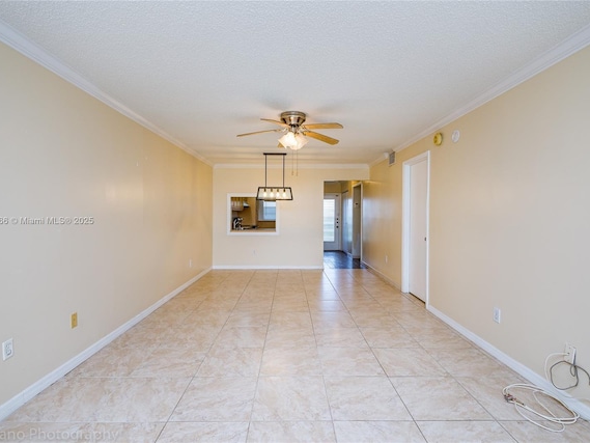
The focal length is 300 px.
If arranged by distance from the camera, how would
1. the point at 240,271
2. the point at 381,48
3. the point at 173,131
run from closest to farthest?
the point at 381,48 → the point at 173,131 → the point at 240,271

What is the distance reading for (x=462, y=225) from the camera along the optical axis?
3.05 metres

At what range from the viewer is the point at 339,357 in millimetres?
2542

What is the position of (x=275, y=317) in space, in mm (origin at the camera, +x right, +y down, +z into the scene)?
(-236, 1139, 3505)

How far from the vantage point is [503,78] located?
2.35m

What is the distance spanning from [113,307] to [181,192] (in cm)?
220

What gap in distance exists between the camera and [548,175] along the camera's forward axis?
6.69 ft

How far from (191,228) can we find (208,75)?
3297 mm

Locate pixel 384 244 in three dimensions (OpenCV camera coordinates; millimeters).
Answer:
(1679, 434, 5638)

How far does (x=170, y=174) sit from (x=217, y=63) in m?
2.41

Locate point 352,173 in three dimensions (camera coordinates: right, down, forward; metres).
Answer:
(1.24, -1.04, 6.54)

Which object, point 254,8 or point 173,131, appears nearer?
point 254,8

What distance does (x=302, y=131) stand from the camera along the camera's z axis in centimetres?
320

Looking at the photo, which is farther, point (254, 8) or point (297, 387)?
point (297, 387)

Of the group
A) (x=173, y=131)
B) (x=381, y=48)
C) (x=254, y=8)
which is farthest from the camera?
(x=173, y=131)

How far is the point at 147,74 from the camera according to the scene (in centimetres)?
230

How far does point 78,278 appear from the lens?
2381 mm

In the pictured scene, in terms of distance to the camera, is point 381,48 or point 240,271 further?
point 240,271

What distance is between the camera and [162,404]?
1903mm

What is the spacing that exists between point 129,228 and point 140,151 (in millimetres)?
890

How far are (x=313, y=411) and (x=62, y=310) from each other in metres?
1.97

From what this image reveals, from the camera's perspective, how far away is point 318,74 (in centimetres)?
231

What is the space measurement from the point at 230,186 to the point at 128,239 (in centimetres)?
357
